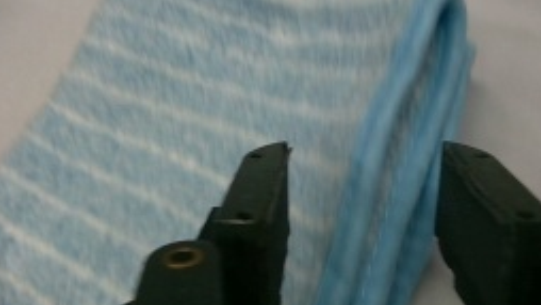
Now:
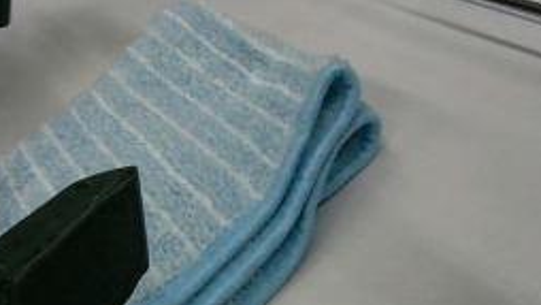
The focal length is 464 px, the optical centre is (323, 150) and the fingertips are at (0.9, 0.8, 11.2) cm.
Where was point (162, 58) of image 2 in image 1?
[142, 40]
